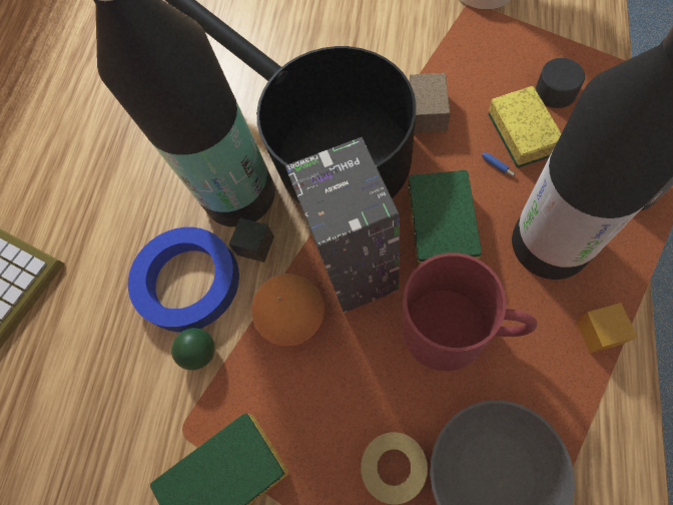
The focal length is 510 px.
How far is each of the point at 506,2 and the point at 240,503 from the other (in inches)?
27.16

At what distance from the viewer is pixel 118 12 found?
358mm

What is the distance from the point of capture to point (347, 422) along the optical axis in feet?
1.683

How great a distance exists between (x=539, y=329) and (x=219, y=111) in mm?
381

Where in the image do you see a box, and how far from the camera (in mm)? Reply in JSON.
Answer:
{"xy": [431, 102], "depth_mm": 601}

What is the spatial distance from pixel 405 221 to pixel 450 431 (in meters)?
0.235

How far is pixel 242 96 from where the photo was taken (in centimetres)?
68.2

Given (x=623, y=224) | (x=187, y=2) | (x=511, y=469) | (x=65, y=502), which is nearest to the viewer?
(x=623, y=224)

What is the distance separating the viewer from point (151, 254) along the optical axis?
0.583 metres

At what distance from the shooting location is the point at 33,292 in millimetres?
594

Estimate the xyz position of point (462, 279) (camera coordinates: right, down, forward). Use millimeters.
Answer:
(127, 27, 502)

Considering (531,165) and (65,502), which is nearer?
(65,502)

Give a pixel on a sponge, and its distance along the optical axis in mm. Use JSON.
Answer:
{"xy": [443, 214], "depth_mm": 542}

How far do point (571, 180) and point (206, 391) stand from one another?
16.03 inches

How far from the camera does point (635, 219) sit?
0.555 meters

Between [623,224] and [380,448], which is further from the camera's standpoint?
[380,448]

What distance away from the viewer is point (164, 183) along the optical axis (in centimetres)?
64.5

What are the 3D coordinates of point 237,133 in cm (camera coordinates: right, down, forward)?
(-9.2, -11.2, 48.7)

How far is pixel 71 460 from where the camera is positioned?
533 millimetres

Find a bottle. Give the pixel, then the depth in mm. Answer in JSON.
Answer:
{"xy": [621, 147], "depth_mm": 327}
